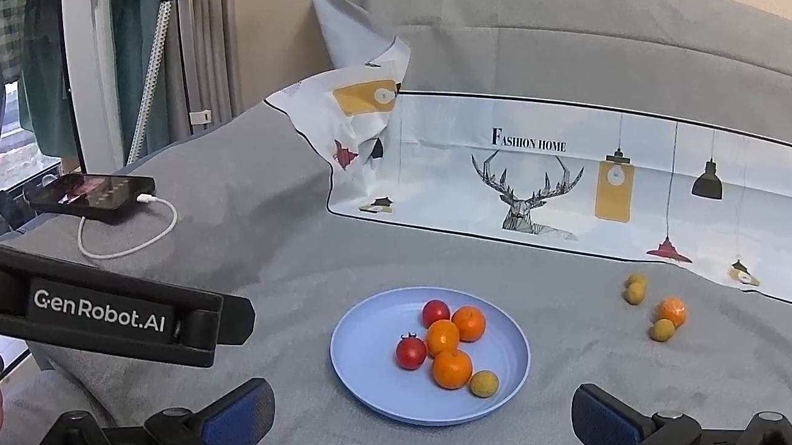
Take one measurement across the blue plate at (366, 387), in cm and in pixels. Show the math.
Physical span ≈ 19.4 cm
Edges: (330, 356), (530, 356)
Span in pixels = 530 − 330 = 200 px
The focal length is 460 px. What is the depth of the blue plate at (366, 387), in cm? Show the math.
Distance from the camera = focal length × physical span / span in pixels = 460 × 19.4 / 200 = 44.6 cm
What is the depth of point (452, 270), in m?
0.60
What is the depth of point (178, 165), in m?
0.47
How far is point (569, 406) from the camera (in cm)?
41.0
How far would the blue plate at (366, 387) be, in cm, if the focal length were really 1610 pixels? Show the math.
Distance from the camera = focal length × physical span / span in pixels = 1610 × 19.4 / 200 = 156.2 cm
